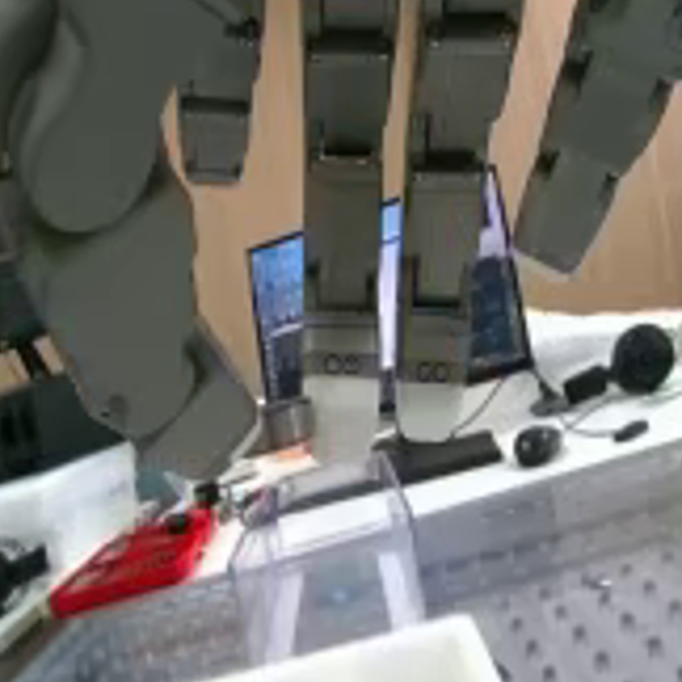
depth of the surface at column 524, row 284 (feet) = 8.5
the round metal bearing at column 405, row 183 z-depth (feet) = no round metal bearing in this image
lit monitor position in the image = column 279, row 309
